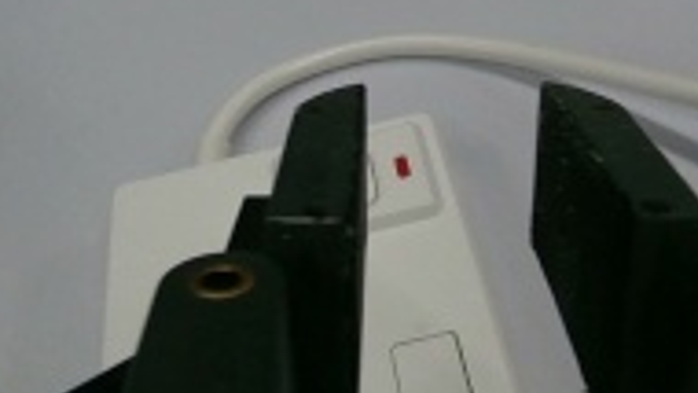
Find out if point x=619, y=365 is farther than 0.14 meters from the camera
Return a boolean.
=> False
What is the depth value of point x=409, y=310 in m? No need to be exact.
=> 0.17 meters
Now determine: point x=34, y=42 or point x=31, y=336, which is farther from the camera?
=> Point x=34, y=42
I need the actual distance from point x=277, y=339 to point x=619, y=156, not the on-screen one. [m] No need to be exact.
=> 0.04 meters
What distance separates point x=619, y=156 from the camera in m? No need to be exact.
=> 0.08 meters
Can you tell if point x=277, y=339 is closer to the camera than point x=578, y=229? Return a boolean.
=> True
